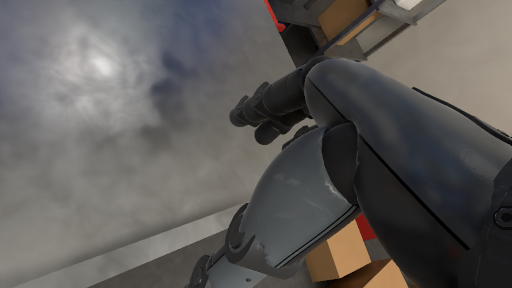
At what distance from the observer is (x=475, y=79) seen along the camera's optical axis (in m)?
2.210

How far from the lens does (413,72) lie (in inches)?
98.25

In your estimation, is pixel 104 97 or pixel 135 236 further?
pixel 104 97

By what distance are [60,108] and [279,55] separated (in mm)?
603

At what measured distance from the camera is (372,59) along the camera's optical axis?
2.719 metres

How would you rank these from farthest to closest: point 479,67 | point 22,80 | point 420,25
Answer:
point 420,25 > point 479,67 > point 22,80

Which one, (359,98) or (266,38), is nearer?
(359,98)

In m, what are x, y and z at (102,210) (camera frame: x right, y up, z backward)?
(-0.218, -0.095, -0.435)

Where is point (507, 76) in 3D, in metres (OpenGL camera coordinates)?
(1.712, 0.459, -2.082)

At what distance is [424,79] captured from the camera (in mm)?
2445

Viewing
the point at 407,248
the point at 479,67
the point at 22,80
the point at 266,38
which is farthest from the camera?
the point at 479,67

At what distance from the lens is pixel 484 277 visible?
0.049 m

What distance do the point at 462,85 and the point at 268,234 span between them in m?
2.697

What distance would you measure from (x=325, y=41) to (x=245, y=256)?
2.389 m

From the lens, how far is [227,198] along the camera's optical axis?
57.3 centimetres

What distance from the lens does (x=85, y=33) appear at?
53.8cm

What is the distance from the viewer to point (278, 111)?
165 mm

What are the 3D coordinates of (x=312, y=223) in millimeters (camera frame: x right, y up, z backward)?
(17, -23, -90)

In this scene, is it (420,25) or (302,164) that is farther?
(420,25)

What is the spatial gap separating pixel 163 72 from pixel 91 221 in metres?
0.313

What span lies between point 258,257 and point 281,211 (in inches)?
0.85

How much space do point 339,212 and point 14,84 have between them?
51.6 cm

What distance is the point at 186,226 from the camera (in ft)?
1.537
